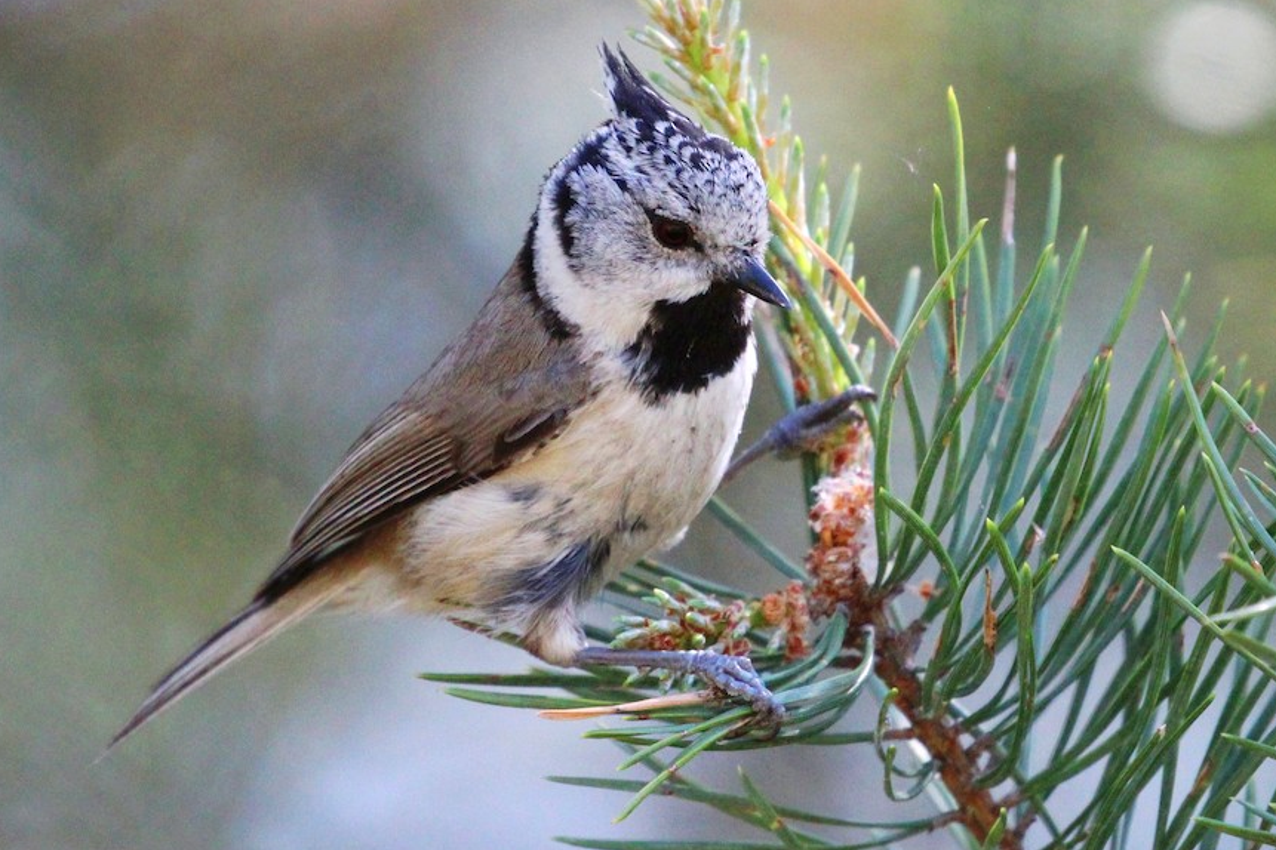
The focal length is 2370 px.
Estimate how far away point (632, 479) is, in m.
0.265
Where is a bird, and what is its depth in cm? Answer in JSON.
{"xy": [550, 413], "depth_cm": 27.4}
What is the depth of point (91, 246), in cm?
28.6
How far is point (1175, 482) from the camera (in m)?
0.191
